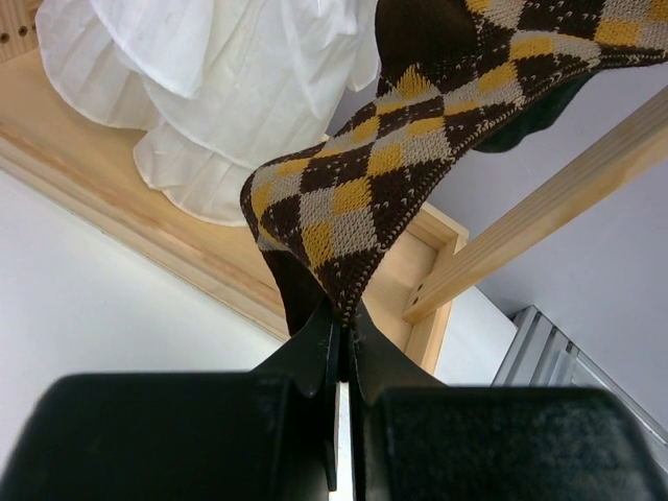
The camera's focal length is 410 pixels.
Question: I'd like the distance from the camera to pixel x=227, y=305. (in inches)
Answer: Estimated at 15.0in.

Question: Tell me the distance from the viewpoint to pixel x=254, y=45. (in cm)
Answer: Somewhere near 27.9cm.

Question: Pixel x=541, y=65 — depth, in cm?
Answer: The depth is 12.5cm.

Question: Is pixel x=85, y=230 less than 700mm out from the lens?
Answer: yes

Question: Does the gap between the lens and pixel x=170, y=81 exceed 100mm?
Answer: yes

